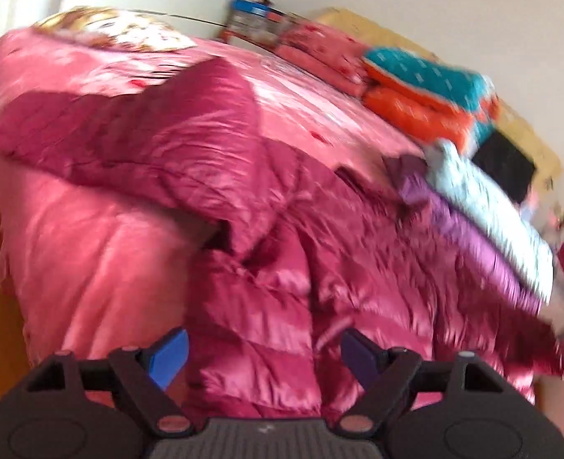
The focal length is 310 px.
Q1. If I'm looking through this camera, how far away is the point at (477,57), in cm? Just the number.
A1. 138.1

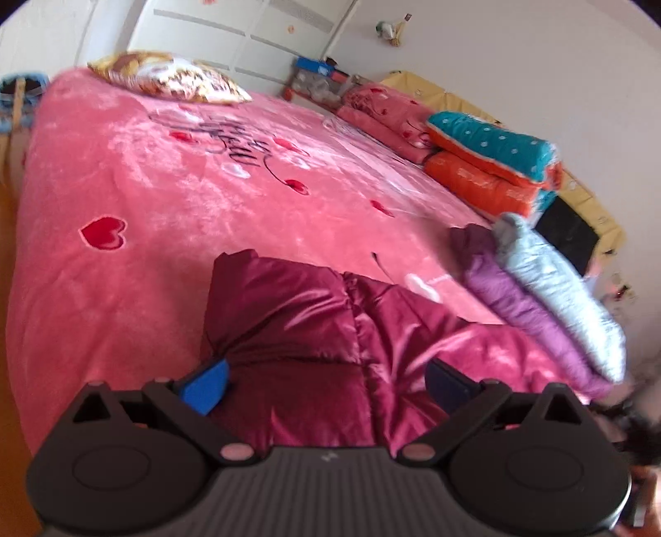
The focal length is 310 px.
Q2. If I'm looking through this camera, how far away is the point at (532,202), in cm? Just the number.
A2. 104.9

